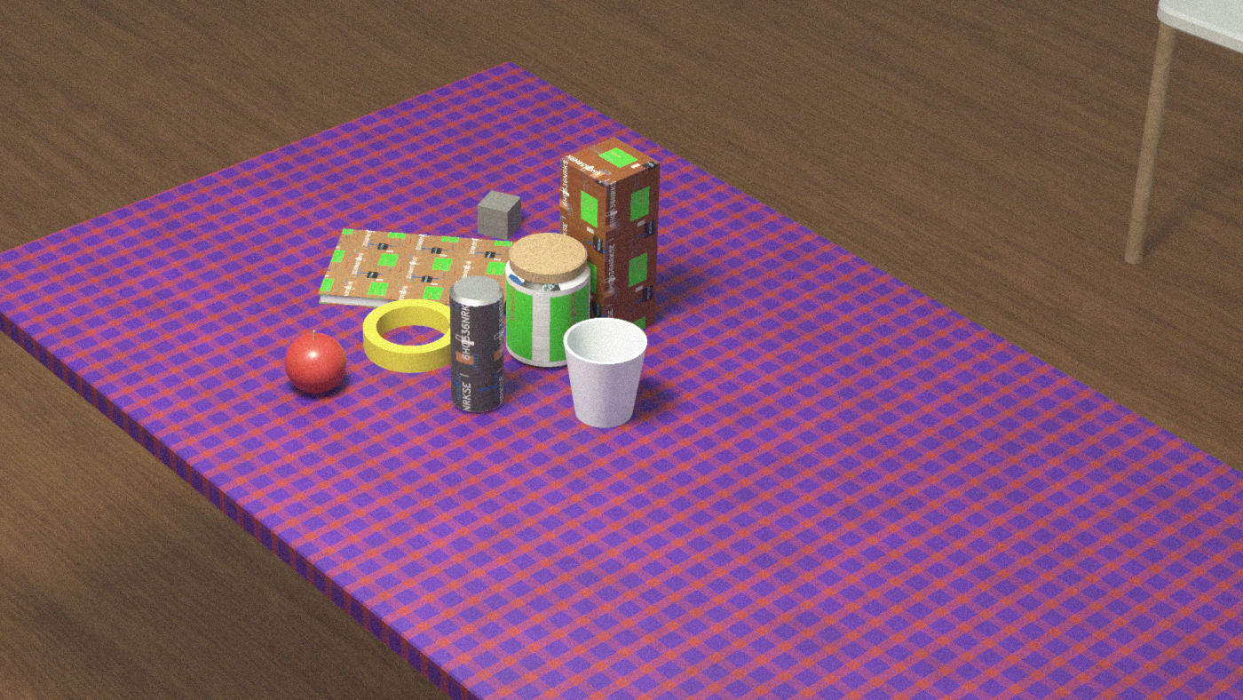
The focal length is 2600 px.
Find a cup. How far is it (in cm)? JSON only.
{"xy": [605, 369], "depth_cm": 252.7}
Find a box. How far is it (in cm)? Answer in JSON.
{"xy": [614, 226], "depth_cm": 262.5}
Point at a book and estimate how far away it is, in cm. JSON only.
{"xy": [407, 266], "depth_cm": 279.9}
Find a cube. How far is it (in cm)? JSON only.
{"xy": [499, 215], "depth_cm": 285.9}
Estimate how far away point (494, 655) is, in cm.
228.7
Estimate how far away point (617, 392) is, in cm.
255.0
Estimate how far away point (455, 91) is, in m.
3.162
